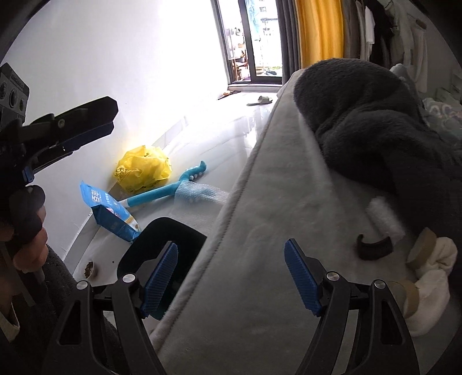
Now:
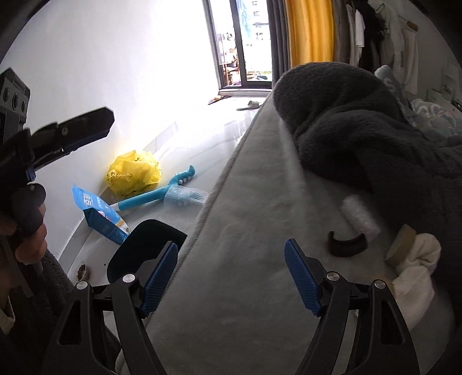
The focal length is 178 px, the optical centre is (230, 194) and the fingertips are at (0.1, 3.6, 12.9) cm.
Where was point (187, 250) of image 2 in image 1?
[211, 254]
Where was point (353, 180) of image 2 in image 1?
[378, 181]
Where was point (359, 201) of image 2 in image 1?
[385, 203]
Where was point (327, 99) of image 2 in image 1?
[352, 97]
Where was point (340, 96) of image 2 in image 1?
[364, 94]
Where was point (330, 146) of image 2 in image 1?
[357, 145]
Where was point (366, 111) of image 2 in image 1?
[392, 112]
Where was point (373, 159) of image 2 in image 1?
[401, 161]
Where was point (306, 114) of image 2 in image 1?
[329, 111]
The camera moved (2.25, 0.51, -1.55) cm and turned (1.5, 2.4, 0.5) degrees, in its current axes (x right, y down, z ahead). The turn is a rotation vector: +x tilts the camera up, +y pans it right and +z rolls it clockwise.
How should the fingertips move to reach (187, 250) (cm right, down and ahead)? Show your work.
In image 1: (211, 254)
Lens distortion: too large to triangulate
Depth ≈ 20.2 cm
Right of the camera ≈ -5.2 cm
Down from the camera ≈ 6.8 cm
From the fingertips = (right, down, depth) - fingertips = (-5.2, 6.8, 20.2) - (0.1, 3.6, 12.9) = (-5.3, 3.2, 7.3) cm
Between the fingers? no
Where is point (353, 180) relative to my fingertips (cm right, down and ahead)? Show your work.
In image 1: (378, 181)
Lens distortion: too large to triangulate
Depth ≈ 21.7 cm
Right of the camera ≈ 18.1 cm
Down from the camera ≈ -2.1 cm
From the fingertips = (right, down, depth) - fingertips = (18.1, -2.1, 21.7) - (0.1, 3.6, 12.9) = (18.0, -5.7, 8.8) cm
Between the fingers? no
